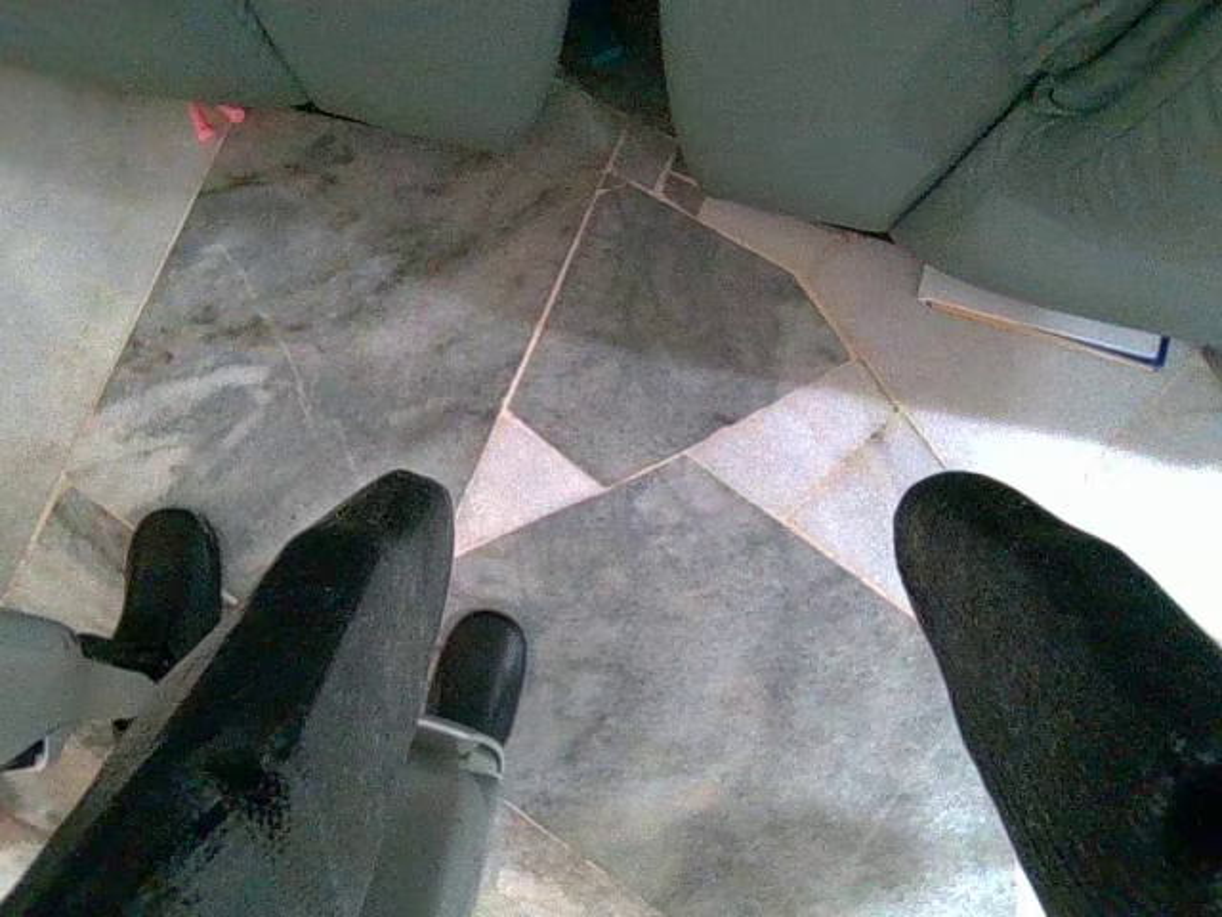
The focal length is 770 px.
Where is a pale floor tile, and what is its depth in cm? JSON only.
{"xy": [524, 482], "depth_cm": 64.4}
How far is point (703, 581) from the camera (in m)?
0.644
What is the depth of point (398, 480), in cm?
9.7
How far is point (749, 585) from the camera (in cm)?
64.5
